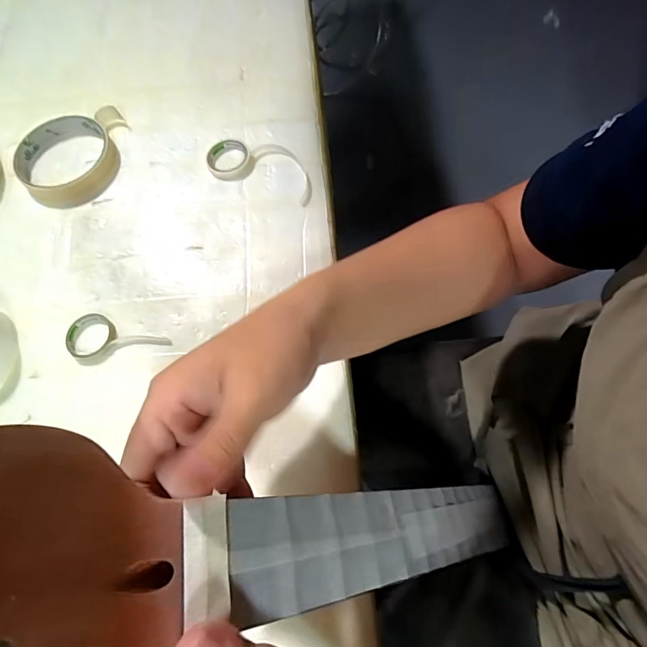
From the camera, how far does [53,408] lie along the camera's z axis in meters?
0.297

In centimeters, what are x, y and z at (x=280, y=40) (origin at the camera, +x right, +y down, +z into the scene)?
(-4.2, -27.5, 41.5)

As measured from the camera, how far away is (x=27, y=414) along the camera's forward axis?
29.5cm

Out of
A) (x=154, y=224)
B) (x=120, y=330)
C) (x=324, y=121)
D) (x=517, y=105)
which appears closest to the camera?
(x=120, y=330)

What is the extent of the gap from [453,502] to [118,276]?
30.7 centimetres

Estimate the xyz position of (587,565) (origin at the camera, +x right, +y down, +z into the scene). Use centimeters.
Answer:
(20.5, 18.8, 35.9)

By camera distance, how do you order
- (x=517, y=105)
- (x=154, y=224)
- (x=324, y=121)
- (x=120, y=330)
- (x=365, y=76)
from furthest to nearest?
(x=517, y=105) → (x=365, y=76) → (x=324, y=121) → (x=154, y=224) → (x=120, y=330)

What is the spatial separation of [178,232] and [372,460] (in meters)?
0.295

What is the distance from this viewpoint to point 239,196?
35.2cm

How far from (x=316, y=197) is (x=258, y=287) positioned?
0.301 ft

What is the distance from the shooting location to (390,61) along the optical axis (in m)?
1.339

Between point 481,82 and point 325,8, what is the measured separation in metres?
0.557

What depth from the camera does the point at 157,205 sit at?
1.152 ft

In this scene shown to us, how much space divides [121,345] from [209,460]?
188 millimetres

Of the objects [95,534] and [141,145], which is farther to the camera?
[141,145]

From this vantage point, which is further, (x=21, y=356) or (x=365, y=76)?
(x=365, y=76)

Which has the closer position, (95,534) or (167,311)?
(95,534)

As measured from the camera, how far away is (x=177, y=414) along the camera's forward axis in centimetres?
17.6

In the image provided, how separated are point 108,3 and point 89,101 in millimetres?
138

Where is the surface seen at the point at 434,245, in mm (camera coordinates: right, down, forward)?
(73, -52, 293)

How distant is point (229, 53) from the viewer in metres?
0.410

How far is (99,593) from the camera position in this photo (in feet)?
0.420

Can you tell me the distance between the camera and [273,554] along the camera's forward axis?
174 mm
